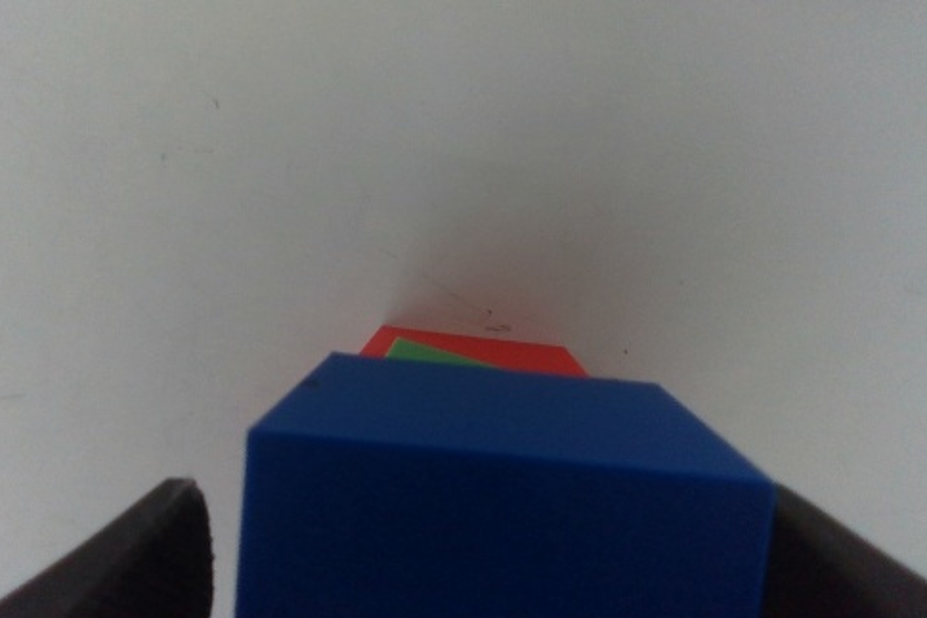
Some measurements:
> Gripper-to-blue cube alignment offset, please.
0.2 cm to the right, 2.1 cm up
